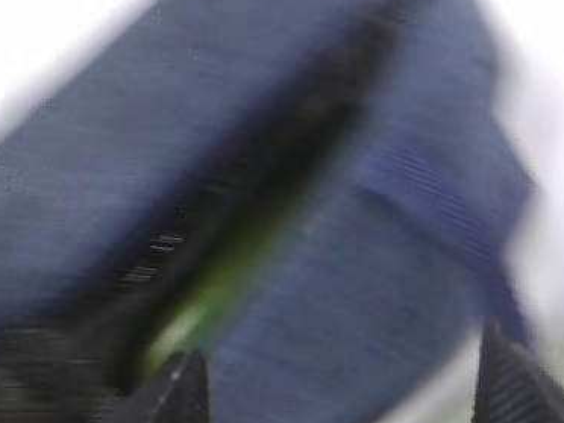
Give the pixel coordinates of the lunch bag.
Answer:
(164, 206)

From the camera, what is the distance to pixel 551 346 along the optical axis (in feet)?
1.03

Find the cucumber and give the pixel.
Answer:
(211,300)

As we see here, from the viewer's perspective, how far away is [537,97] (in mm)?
359

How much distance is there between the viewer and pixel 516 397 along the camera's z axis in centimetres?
9.5

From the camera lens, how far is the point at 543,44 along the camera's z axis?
0.37 m

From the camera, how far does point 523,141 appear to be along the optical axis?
354 millimetres

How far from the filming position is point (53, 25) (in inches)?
19.27
